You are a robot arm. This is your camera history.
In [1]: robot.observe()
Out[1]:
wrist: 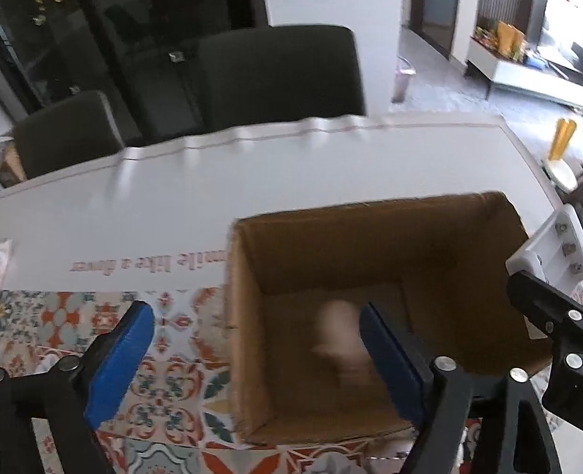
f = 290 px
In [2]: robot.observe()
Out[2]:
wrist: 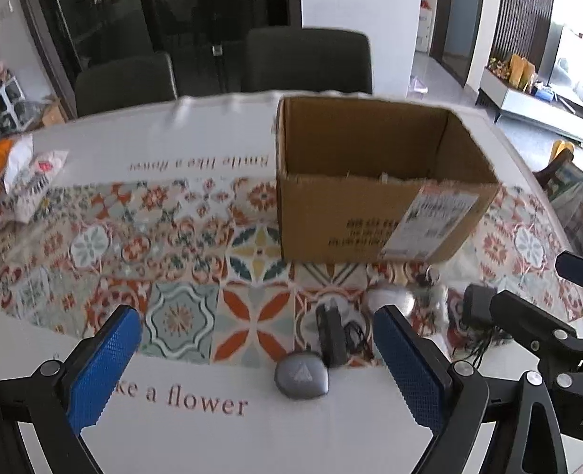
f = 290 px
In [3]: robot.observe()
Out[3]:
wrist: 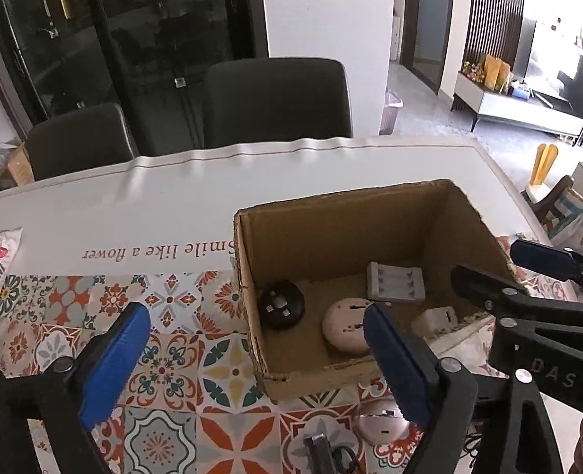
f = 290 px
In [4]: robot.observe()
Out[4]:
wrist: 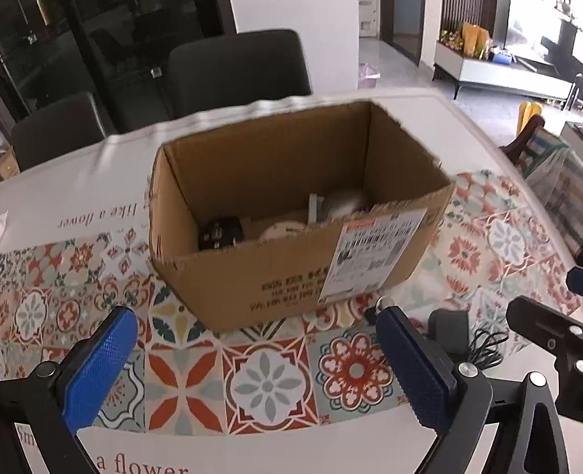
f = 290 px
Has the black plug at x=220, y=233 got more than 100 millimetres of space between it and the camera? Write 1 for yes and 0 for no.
1

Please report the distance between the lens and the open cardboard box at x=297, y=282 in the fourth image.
240 millimetres

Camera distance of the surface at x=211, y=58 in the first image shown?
546 millimetres

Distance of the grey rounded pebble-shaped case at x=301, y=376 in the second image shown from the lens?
266 millimetres

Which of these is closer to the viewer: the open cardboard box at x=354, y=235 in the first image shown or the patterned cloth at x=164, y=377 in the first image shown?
The open cardboard box

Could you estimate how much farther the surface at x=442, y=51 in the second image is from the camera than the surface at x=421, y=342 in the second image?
2667 millimetres

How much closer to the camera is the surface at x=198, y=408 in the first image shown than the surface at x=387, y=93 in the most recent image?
326 millimetres

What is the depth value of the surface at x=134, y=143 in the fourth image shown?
536 millimetres

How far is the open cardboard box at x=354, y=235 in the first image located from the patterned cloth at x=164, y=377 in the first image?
259 millimetres

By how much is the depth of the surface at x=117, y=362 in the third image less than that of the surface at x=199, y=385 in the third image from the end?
204 millimetres

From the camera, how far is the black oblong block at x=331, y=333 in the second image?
293 millimetres

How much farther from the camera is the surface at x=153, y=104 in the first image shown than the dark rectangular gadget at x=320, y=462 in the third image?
1118 millimetres

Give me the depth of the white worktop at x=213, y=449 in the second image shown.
240 millimetres

